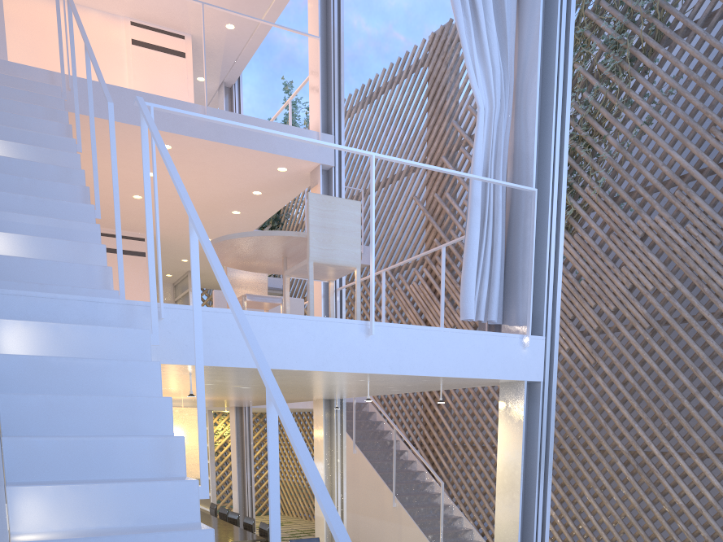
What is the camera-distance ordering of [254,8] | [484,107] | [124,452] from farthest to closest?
[254,8] → [484,107] → [124,452]

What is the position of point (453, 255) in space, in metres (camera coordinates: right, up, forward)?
(0.74, 0.11, 5.90)

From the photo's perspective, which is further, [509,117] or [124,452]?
[509,117]

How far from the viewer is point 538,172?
280 cm

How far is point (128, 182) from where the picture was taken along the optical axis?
4783 mm

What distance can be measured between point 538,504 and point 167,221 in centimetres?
392

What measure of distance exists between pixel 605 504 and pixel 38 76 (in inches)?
152

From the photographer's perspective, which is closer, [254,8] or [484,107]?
[484,107]

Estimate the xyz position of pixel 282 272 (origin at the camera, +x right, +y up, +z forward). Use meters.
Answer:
(-0.34, -0.01, 3.15)

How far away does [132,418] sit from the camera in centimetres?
157

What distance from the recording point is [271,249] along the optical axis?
2.78 metres

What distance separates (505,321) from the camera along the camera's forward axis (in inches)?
107

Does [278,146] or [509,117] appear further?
[278,146]

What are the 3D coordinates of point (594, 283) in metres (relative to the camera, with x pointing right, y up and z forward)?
(1.49, -0.08, 4.58)

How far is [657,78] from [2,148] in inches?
197

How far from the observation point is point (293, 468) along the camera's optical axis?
7660 mm

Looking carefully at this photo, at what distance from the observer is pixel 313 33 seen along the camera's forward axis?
184 inches

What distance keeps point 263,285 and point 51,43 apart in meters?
2.84

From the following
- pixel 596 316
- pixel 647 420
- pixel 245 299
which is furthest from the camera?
pixel 596 316

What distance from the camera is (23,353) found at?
5.59ft

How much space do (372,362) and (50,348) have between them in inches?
38.2

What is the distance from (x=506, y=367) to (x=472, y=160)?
28.8 inches

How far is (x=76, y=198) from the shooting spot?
2.87m
